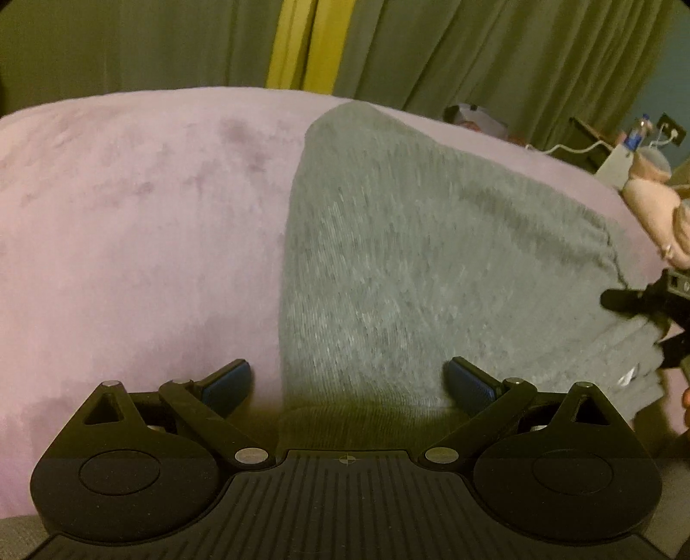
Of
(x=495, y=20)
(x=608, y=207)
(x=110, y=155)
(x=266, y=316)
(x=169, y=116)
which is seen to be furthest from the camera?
(x=495, y=20)

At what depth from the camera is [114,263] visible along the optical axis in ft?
0.568

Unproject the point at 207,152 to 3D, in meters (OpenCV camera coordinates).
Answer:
(-0.139, -0.119, 0.259)

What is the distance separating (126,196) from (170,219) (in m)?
0.054

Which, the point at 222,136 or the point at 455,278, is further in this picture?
the point at 222,136

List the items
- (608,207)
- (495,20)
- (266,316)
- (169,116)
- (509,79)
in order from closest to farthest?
(266,316), (169,116), (608,207), (495,20), (509,79)

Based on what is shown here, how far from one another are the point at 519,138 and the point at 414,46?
635 mm

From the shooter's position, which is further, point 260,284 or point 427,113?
point 427,113

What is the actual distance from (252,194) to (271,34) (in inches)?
35.06

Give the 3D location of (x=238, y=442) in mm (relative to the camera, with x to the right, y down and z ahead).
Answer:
(-28, 37, 65)

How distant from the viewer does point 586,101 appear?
1015mm

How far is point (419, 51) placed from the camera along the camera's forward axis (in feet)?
3.055

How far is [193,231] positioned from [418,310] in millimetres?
162

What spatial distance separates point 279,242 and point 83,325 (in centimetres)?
14.8

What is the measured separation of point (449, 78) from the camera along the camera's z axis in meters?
1.044

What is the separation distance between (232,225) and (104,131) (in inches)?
9.04

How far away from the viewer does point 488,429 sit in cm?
7.0

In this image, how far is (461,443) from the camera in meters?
0.065

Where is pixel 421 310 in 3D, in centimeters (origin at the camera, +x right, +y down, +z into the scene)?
(3.6, 1.6, 17.9)

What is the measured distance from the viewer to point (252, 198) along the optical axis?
23.9cm

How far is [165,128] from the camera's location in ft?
0.881

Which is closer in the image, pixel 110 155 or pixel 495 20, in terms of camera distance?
pixel 110 155

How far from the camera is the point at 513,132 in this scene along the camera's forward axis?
1214mm
